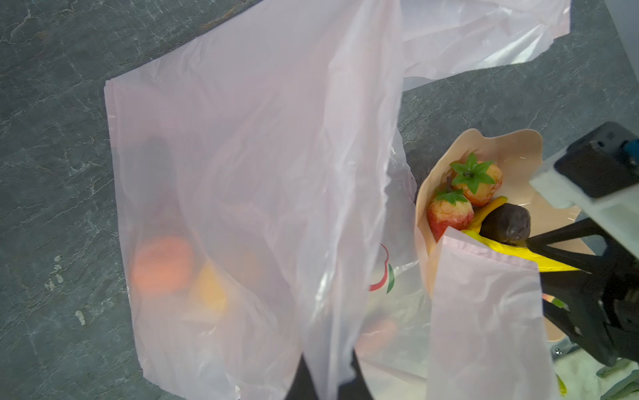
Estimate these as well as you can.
[request] What's the actual width across the orange at (162, 260)?
a) 11 cm
b) 7 cm
c) 18 cm
[reply] b
[request] Which is the more distant of the orange at (162, 260) and the peach wavy bowl?
a) the orange
b) the peach wavy bowl
[reply] b
